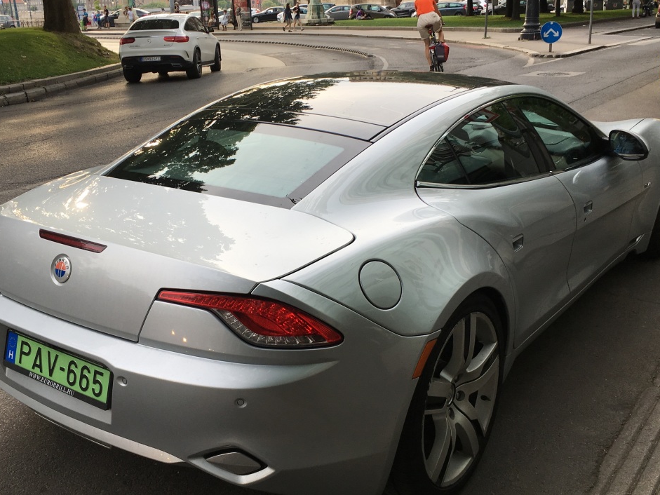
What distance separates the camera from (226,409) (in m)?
2.14

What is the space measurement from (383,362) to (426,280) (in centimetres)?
34

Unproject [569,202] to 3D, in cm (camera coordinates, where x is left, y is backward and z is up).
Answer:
(-111, -356, 21)

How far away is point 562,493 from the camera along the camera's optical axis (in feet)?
9.22

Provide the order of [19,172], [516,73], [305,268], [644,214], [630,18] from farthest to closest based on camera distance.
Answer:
[630,18] → [516,73] → [19,172] → [644,214] → [305,268]

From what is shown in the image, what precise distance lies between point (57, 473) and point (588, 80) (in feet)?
48.0

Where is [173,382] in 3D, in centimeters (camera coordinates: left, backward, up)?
(45, -216, -38)

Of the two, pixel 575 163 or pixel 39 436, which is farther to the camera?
pixel 575 163

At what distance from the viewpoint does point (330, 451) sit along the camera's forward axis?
2259mm

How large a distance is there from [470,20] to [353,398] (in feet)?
140

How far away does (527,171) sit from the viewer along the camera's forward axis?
3413 millimetres

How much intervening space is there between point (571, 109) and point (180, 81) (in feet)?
50.7

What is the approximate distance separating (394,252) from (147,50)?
17.3m

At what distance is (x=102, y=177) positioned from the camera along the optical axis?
10.2 feet

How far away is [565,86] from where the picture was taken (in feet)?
47.6

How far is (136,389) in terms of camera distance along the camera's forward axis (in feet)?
7.32

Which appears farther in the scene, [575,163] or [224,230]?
[575,163]

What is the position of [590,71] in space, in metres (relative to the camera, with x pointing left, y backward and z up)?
(-5.77, -17.09, 3.92)

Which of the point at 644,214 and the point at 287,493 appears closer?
the point at 287,493

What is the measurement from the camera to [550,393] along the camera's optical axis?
3545 mm

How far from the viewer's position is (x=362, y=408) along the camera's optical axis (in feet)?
7.46

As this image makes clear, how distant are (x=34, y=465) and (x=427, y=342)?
5.27ft

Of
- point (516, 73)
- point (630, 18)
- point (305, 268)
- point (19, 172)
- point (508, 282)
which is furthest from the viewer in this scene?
point (630, 18)
